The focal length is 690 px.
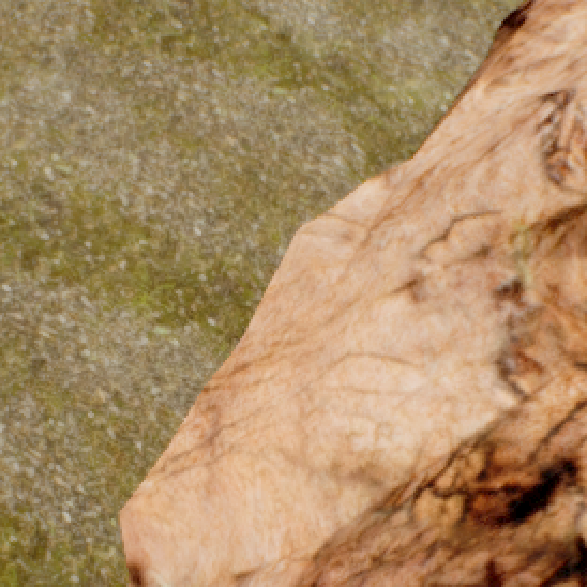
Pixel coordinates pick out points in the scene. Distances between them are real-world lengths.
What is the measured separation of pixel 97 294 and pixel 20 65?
304 cm

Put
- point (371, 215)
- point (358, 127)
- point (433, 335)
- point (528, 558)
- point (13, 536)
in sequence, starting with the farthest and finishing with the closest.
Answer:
point (358, 127) > point (371, 215) > point (13, 536) > point (433, 335) > point (528, 558)

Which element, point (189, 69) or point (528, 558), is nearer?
point (528, 558)

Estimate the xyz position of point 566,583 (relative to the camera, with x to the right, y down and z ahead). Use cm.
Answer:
(134, 144, 332)

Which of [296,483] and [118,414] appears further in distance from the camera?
[118,414]

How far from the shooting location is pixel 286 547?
18.0 ft

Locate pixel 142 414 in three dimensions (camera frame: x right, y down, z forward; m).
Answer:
(-1.46, 1.18, 6.39)

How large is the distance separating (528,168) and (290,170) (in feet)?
8.49

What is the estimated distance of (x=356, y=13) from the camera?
28.4ft

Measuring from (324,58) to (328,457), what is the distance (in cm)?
481

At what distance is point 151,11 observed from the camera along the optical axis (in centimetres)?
839

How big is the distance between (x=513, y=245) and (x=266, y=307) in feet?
7.99

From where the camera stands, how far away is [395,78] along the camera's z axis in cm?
833

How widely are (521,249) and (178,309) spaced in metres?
3.24

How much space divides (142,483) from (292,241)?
2.89 meters

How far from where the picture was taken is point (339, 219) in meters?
7.31

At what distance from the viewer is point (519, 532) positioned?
395 centimetres

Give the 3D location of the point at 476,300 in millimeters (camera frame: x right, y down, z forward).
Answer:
(1428, 96, 5560)

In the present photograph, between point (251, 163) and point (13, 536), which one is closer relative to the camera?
point (13, 536)

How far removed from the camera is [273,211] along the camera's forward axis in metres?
7.34

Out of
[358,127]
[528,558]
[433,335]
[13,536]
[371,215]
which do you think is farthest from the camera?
[358,127]

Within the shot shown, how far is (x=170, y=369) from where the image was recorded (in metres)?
6.62

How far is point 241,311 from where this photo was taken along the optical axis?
6894mm
